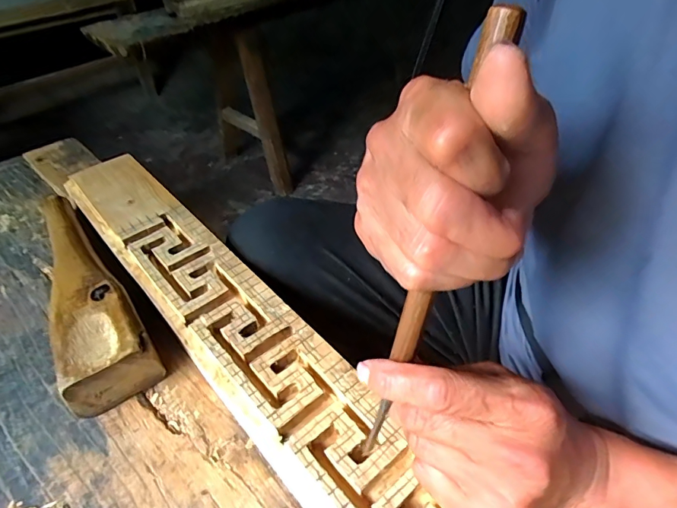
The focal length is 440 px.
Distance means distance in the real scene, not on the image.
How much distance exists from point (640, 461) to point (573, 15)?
258 mm

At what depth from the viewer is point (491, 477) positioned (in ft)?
0.699

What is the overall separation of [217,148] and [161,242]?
3.798ft

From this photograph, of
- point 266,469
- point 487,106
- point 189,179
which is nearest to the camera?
point 487,106

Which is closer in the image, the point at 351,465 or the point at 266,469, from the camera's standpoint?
the point at 351,465

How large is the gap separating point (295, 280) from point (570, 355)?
0.773 ft

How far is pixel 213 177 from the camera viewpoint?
138.6cm

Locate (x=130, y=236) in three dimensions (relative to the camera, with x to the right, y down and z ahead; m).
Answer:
(-0.204, -0.017, 0.432)

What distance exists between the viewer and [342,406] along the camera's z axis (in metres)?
0.319

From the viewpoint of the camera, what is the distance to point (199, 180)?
4.441ft

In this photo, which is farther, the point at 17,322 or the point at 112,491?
the point at 17,322

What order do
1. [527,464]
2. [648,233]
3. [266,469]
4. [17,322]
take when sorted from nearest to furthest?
[527,464] → [648,233] → [266,469] → [17,322]

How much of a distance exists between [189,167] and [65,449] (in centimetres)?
125.5

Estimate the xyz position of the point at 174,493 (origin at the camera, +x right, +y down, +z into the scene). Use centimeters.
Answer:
(-10.8, 15.9, 29.2)

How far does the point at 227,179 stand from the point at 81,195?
3.002ft

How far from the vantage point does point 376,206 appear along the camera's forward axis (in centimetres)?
20.6

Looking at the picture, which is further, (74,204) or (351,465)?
(74,204)

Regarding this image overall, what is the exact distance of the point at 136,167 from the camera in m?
0.514

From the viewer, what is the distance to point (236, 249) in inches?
16.61

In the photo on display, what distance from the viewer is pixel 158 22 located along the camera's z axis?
0.984 m

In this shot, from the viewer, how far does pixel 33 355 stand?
37.1 cm

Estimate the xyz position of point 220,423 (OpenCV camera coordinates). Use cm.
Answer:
(-8.7, 12.5, 32.6)

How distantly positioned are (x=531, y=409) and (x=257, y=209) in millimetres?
313
